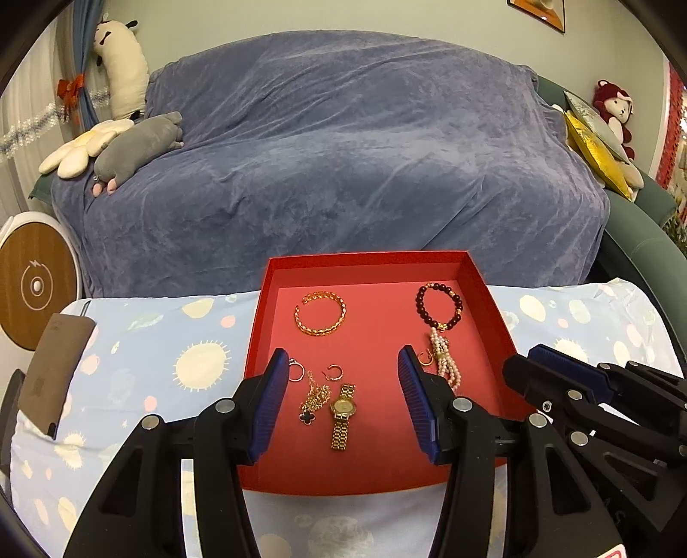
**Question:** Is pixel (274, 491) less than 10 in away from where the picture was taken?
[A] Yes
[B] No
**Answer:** A

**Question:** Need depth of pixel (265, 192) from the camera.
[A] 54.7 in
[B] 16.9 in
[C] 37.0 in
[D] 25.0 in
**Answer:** D

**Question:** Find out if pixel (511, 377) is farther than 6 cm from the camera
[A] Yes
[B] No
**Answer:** A

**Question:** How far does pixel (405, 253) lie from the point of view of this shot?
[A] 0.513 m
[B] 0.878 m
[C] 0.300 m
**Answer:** C

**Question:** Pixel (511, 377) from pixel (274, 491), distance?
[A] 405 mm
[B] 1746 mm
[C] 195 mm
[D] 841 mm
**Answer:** C

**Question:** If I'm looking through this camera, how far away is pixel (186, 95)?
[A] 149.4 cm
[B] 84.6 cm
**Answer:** B

